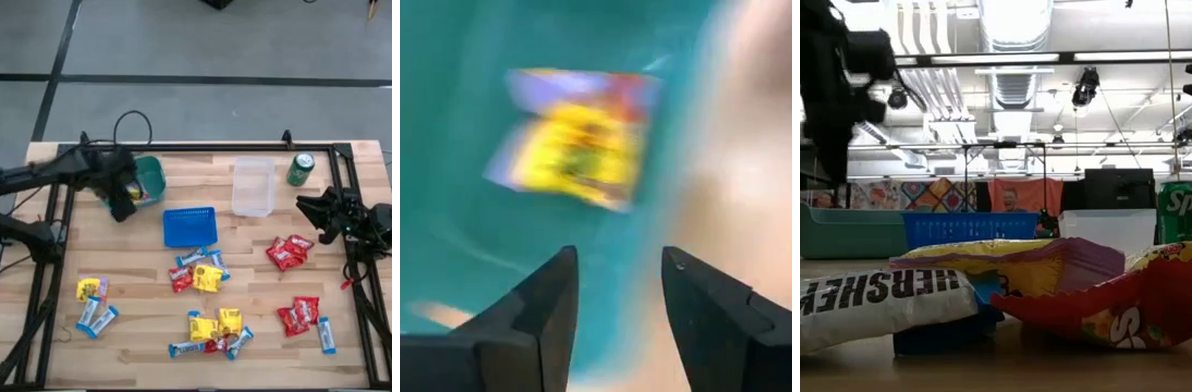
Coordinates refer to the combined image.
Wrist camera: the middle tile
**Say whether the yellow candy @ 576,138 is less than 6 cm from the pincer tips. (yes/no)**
No

